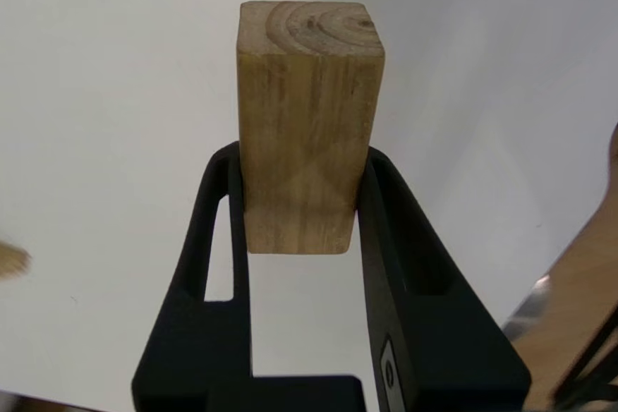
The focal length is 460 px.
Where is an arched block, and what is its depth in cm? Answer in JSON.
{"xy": [307, 122], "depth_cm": 9.6}
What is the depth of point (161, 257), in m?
0.346
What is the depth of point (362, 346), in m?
0.382
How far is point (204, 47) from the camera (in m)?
0.245
